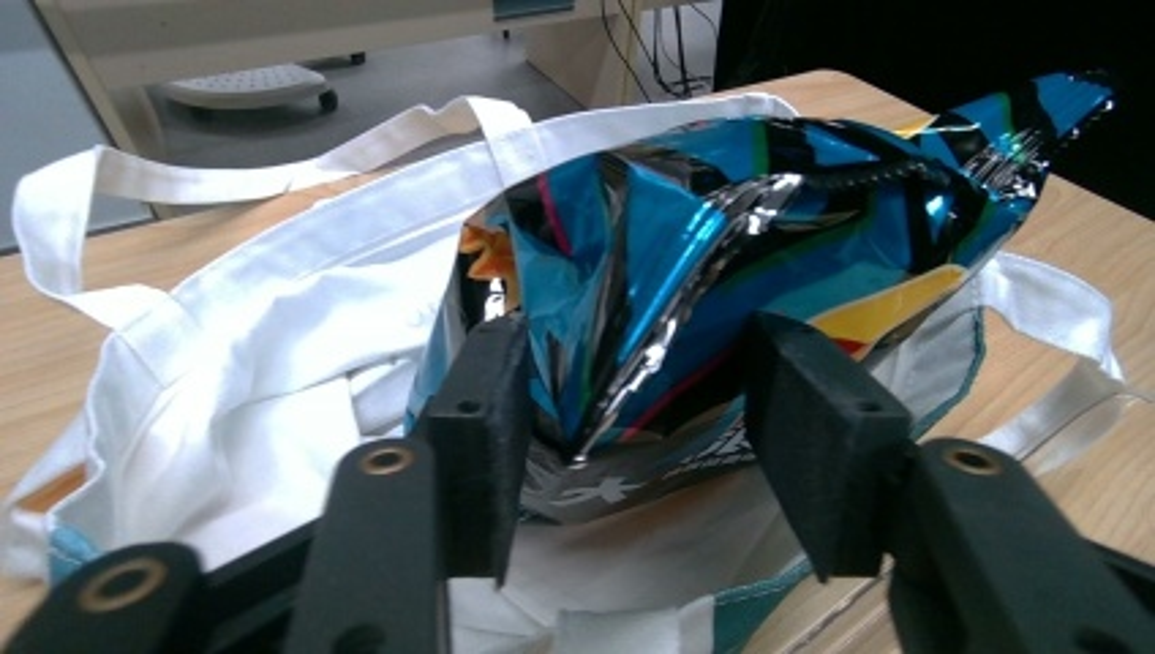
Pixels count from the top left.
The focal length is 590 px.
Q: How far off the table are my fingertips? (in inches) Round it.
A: 6 inches.
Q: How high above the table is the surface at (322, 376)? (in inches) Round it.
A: 1 inch.
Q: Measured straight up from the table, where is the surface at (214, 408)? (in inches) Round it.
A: 2 inches.
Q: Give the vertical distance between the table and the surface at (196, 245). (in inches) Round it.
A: 0 inches.
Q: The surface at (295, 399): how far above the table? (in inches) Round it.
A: 1 inch.
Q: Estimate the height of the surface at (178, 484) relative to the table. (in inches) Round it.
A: 2 inches.
